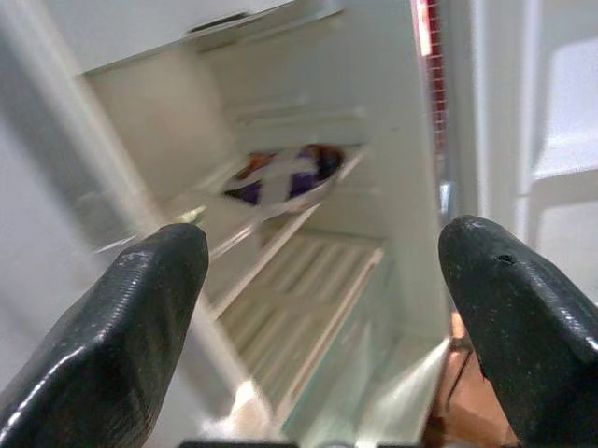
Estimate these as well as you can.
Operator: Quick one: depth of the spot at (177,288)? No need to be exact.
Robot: Estimated at 8 cm.
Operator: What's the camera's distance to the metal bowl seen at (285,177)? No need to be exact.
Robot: Looks like 45 cm.
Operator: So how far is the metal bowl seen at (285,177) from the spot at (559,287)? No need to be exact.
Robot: About 40 cm, straight-line.
